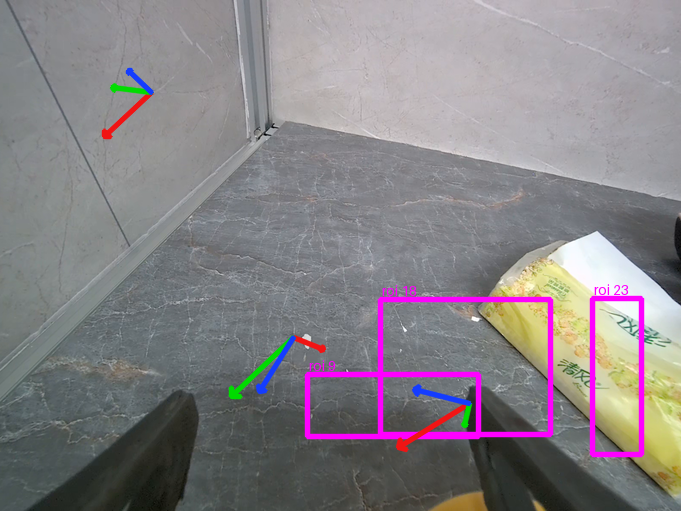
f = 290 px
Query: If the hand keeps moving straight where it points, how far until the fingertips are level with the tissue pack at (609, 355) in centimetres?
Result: approx. 5.4 cm
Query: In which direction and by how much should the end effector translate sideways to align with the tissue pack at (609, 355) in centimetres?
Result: 15.4 cm to the right
